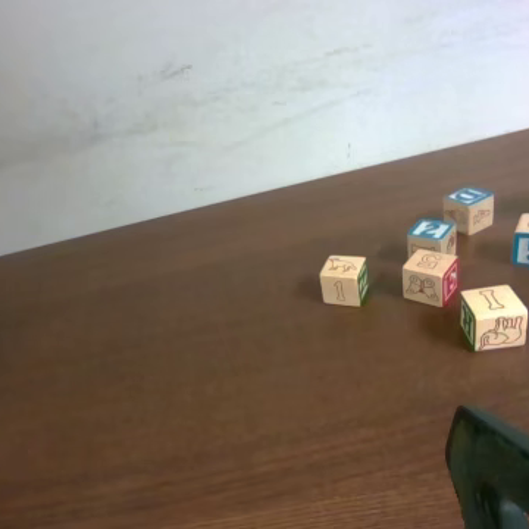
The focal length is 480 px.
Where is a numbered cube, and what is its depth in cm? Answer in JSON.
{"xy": [495, 315], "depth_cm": 29.8}
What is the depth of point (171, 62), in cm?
54.2
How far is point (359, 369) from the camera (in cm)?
33.0
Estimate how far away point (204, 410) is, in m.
0.33
